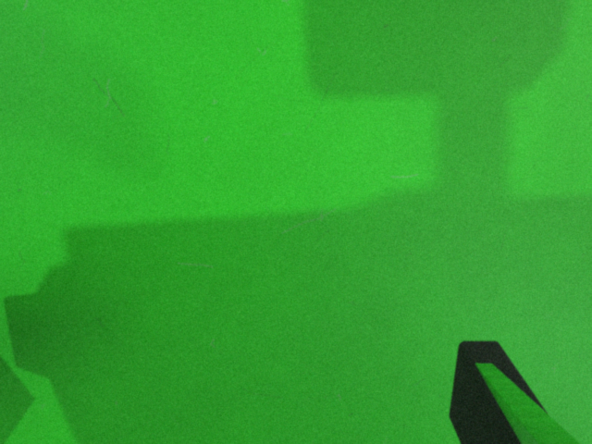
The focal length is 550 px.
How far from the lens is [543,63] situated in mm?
141

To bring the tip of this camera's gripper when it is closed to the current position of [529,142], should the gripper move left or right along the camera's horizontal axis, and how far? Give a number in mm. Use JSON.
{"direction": "right", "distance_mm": 77}

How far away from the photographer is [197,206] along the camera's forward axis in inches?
5.00

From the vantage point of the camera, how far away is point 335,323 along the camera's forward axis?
0.149m

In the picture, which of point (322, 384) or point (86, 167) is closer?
point (86, 167)

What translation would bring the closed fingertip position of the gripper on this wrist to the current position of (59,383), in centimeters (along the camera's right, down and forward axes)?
(-4.2, 0.8, 2.6)

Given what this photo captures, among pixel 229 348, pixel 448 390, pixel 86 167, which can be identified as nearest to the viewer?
pixel 86 167

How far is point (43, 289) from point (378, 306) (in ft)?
0.276

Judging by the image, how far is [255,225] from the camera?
133 mm

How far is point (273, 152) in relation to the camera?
0.128m

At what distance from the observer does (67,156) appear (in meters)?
0.115

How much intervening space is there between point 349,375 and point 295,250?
4.4cm

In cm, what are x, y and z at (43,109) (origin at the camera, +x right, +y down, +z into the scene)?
(-5.1, -2.2, 11.1)

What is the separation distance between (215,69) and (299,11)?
0.87 inches

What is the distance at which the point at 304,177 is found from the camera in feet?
0.434

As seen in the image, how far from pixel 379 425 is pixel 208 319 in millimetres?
67

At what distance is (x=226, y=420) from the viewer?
0.150m

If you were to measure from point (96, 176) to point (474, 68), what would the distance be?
0.303 feet

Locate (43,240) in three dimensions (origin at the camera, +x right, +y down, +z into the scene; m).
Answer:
(-0.054, 0.004, 0.119)

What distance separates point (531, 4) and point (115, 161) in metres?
0.105

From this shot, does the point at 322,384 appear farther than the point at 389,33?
Yes

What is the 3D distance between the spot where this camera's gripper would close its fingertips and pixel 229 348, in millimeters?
37

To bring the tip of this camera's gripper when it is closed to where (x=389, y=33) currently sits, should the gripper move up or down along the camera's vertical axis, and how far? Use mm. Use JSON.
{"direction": "up", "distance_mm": 73}

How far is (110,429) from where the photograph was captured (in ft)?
0.460

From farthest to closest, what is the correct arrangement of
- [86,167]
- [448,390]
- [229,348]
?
[448,390], [229,348], [86,167]

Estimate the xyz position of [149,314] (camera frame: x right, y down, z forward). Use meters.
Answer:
(-0.035, 0.022, 0.133)
